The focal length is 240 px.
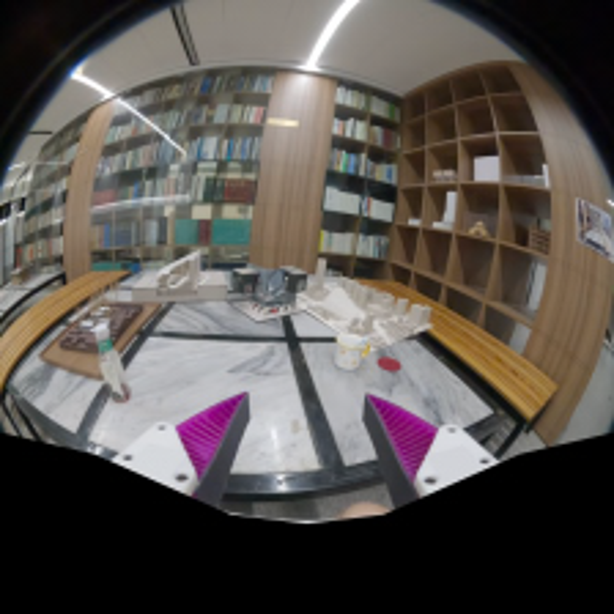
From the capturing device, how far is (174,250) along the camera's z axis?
2378 mm

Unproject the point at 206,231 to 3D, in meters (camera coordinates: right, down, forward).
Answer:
(-1.105, -0.823, 2.390)

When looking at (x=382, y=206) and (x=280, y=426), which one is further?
(x=382, y=206)

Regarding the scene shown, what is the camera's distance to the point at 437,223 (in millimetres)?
2085

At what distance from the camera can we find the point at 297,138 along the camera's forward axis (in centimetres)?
220.1

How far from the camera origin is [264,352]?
810 millimetres

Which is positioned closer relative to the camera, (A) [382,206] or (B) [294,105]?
(B) [294,105]

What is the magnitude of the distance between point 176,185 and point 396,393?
9.057 ft

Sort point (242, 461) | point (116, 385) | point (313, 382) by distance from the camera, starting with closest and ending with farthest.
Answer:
1. point (242, 461)
2. point (116, 385)
3. point (313, 382)

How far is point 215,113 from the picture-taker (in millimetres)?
1873

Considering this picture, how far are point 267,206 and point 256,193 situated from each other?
20.1cm

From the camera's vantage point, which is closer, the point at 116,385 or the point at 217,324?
the point at 116,385

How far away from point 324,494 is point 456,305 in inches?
101.32

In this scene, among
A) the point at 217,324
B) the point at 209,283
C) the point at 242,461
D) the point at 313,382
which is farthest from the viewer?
the point at 209,283

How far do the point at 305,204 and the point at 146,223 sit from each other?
1861 millimetres

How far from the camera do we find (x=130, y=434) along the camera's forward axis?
14.20 inches

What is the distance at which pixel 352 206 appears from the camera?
2628 millimetres

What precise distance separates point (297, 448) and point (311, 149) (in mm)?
2762

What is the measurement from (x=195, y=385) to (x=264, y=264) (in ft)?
7.182

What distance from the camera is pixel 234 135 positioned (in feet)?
6.911

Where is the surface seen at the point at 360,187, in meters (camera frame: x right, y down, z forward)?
(0.702, -1.568, 2.846)

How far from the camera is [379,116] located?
2215 mm

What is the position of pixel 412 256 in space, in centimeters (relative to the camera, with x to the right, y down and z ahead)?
(140.9, -67.1, 295.5)
